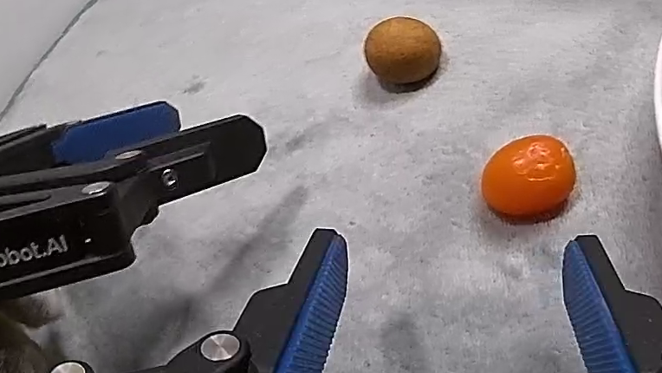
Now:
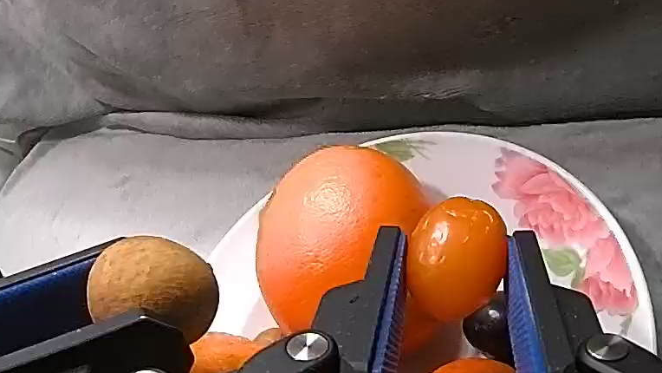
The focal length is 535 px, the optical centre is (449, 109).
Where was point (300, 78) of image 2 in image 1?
out of view
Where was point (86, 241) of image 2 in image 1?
[323, 6]
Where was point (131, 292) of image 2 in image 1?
moved
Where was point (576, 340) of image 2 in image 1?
on the gripper
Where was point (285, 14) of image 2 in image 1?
out of view
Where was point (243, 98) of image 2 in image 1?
out of view
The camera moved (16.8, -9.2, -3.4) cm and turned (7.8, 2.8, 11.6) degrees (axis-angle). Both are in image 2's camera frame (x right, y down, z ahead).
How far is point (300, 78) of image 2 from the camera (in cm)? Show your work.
Match in image 1: out of view, so can't triangulate
Estimated depth ≈ 25.4 cm
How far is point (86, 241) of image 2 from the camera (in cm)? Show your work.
Match in image 1: (323, 6)
Lens distortion: too large to triangulate
Estimated depth ≈ 29.8 cm
